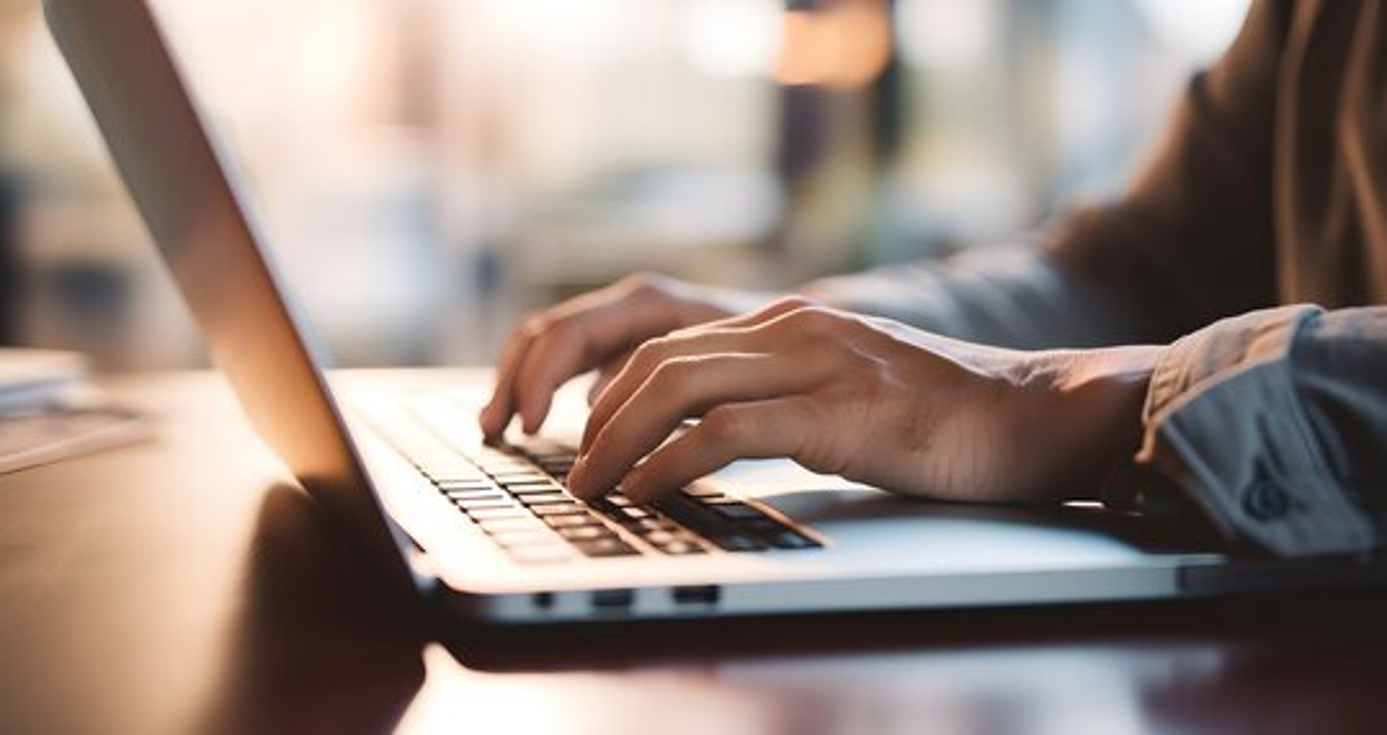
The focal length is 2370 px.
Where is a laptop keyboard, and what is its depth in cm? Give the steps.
Position in the image: (581, 524)
Edges: (375, 421), (818, 545)
Size in the image = √((818 − 375)² + (545 − 421)²) = 460 px
Real size ≈ 14.4 cm
Distance from the camera = focal length × real size ÷ size in the image = 2370 × 14.4 ÷ 460 = 74.2 cm
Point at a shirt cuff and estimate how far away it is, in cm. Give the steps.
Position in the image: (1249, 437)
Edges: (1192, 336), (1313, 553)
Size in the image = √((1313 − 1192)² + (553 − 336)²) = 248 px
Real size ≈ 7.6 cm
Distance from the camera = focal length × real size ÷ size in the image = 2370 × 7.6 ÷ 248 = 72.6 cm
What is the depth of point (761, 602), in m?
0.659
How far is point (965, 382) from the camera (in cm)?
79.0
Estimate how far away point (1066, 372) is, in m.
0.794
